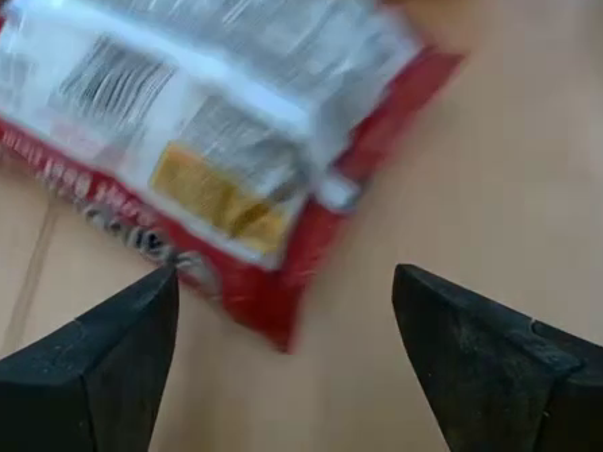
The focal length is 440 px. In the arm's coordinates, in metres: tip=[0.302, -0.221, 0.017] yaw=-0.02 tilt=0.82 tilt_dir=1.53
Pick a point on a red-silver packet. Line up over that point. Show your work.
Red-silver packet: at (204, 169)
Going straight down, the gripper lands at: (281, 310)
Gap right in the image ~ -0.022 m
Gap up in the image ~ 0.032 m
Image right, in the arm's axes = (cos(yaw), sin(yaw)) = (cos(-0.02), sin(-0.02)) = (1.000, -0.020)
Image up, in the arm's axes = (-sin(yaw), cos(yaw)) = (0.020, 1.000)
Move = gap right * image right + gap up * image up = -0.022 * (1.000, -0.020) + 0.032 * (0.020, 1.000) = (-0.021, 0.032) m
Target = tip + move = (0.302, -0.221) + (-0.021, 0.032) = (0.281, -0.189) m
Distance to move = sqrt((-0.021)**2 + 0.032**2) = 0.038 m
Lined up already (within 0.02 m)? 0.038 >= 0.02, so no
